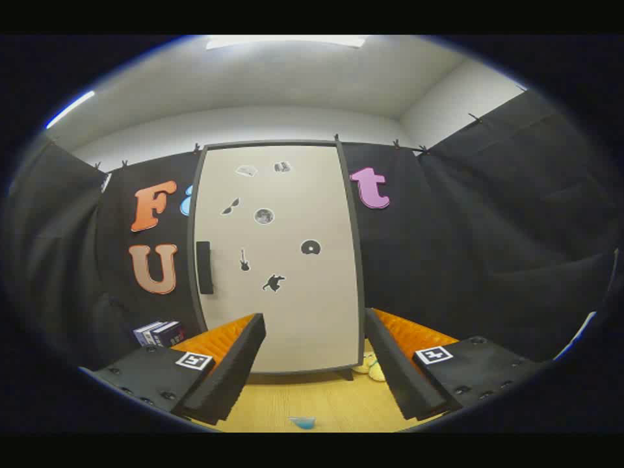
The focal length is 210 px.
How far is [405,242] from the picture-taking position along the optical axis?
1071mm

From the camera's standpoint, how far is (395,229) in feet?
3.55

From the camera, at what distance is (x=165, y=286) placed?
910mm

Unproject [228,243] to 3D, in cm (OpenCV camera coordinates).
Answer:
(-19.7, 2.4, 47.5)

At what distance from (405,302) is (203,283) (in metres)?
0.98

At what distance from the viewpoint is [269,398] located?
1.450ft

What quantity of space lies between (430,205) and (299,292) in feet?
3.48

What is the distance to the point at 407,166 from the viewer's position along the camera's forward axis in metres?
1.18

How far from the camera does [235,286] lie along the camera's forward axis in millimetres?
457

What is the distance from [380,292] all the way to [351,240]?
2.077ft

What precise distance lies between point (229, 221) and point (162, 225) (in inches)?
31.83

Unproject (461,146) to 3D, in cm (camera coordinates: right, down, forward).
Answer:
(90.9, -62.6, 95.9)

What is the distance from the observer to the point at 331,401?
428 mm

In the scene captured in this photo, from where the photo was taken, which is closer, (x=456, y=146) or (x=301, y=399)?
(x=301, y=399)

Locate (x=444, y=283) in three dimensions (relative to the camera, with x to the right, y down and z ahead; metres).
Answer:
(0.766, 0.321, 1.030)

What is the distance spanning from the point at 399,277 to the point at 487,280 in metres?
0.52

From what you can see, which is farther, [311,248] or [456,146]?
[456,146]

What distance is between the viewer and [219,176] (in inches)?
20.09

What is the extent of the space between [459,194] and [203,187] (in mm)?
1268

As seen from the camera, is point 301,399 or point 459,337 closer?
point 301,399

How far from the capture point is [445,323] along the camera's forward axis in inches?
37.09
